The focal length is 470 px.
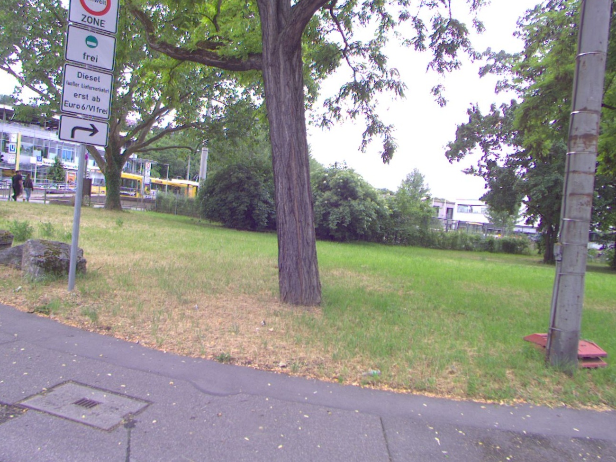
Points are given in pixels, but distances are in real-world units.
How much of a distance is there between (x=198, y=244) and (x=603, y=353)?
10500 mm

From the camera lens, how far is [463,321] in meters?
6.88

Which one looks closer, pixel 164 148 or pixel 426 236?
pixel 164 148

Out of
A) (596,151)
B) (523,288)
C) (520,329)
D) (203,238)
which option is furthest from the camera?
(203,238)

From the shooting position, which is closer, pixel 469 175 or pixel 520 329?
pixel 520 329

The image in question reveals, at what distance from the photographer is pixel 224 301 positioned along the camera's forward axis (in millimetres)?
6547

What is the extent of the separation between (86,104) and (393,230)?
2252 centimetres

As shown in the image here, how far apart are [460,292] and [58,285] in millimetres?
7383

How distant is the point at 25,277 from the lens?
679 cm

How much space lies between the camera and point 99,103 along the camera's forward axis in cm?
604

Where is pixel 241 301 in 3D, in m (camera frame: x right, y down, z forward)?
(-0.96, 0.98, 6.72)

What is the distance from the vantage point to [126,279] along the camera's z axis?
6961 millimetres

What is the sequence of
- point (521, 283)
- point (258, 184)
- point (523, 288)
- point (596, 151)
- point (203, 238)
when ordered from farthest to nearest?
point (258, 184)
point (203, 238)
point (521, 283)
point (523, 288)
point (596, 151)

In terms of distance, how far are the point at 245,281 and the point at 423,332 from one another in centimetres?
338

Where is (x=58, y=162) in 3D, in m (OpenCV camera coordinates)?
(-36.95, -9.77, 68.07)

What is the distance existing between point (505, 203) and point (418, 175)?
44.6 meters

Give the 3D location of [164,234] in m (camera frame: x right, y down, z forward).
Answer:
(-4.74, 0.13, 15.30)

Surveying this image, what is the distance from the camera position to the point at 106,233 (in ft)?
43.2

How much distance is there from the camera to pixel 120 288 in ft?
21.4

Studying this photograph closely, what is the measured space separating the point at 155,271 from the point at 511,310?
20.4ft

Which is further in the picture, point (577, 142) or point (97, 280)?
point (97, 280)

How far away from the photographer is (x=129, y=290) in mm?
6392

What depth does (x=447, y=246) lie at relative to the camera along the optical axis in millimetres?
31172
